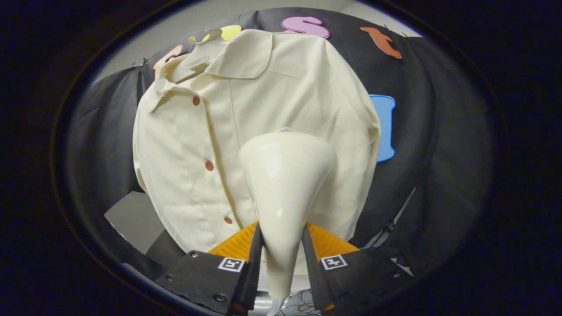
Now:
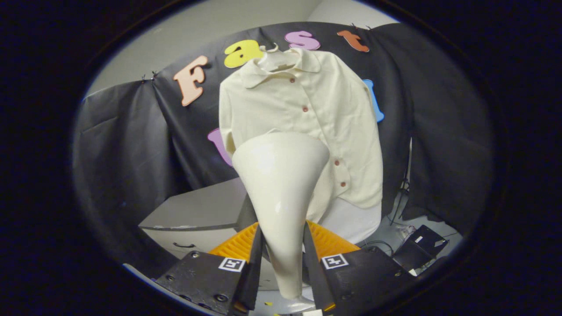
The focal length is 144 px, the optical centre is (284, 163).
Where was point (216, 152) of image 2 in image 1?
hidden
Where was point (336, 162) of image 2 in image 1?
hidden
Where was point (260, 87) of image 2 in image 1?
[156, 109]
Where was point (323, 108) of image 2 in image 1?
[233, 158]
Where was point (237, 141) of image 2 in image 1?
[143, 177]
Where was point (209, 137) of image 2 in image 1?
hidden
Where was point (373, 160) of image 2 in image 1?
hidden
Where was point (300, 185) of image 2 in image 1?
moved
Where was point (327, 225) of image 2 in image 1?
hidden
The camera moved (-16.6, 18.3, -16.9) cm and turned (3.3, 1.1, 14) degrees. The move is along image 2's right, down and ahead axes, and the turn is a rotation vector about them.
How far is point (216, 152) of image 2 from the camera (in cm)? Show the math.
Same point in image 1: hidden, so can't triangulate
Estimated depth: about 67.7 cm
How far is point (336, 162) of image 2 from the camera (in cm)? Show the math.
Same point in image 1: hidden, so can't triangulate
Estimated depth: about 36.7 cm
